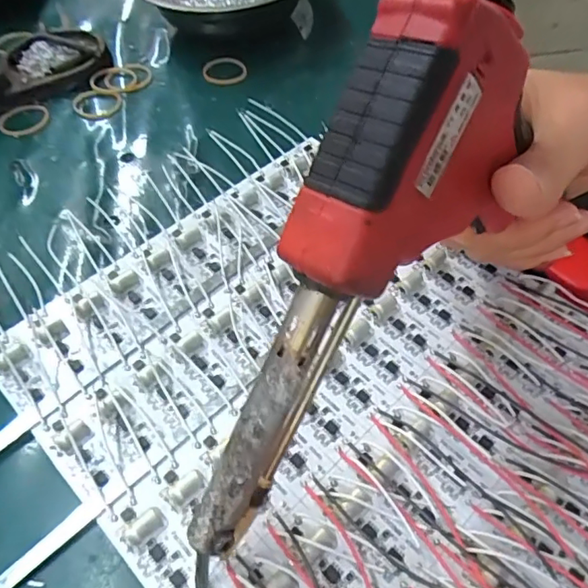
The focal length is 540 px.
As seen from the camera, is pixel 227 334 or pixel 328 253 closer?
pixel 328 253

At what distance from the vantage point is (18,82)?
1.180 feet

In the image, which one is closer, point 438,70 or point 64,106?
point 438,70

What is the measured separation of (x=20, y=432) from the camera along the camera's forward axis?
215 mm

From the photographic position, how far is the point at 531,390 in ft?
0.697

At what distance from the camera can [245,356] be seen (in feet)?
0.751

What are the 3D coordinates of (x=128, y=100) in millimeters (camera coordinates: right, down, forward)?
(-105, -124, 352)

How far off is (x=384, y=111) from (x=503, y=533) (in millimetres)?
145

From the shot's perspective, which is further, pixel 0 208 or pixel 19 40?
pixel 19 40

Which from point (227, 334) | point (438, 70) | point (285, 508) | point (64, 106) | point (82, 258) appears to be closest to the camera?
point (438, 70)

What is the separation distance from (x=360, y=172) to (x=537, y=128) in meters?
0.084

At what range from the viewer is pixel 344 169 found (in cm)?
13.9

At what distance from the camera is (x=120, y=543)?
19.0cm

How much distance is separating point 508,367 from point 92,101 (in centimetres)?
30.5

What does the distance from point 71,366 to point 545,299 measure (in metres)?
0.205

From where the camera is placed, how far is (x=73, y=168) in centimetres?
31.7

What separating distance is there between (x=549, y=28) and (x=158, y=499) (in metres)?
1.920

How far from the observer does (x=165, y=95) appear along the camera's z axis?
356 millimetres

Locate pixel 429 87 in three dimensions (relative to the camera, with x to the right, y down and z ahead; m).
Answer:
(0.034, -0.051, 0.131)

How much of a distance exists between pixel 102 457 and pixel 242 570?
6.8 cm

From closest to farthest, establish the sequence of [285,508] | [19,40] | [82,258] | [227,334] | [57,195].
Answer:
[285,508] < [227,334] < [82,258] < [57,195] < [19,40]

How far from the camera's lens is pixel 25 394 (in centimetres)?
22.3

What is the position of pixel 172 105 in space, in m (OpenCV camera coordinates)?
(-0.077, -0.120, 0.349)
